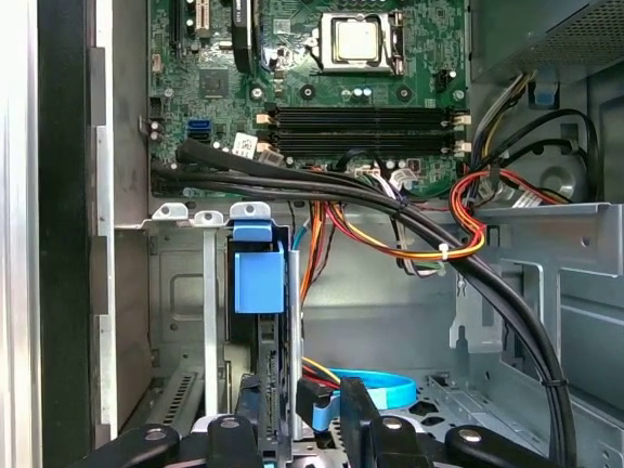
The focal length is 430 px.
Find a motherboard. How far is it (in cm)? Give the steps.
Pixel: (290, 62)
Opposite edges: (150, 77), (465, 77)
Apparent size = 465 - 150 = 315 px
Actual size ~ 24.3 cm
Depth = focal length * actual size / apparent size = 430 * 24.3 / 315 = 33.2 cm
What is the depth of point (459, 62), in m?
0.33
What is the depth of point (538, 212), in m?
0.24
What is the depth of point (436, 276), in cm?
34.9
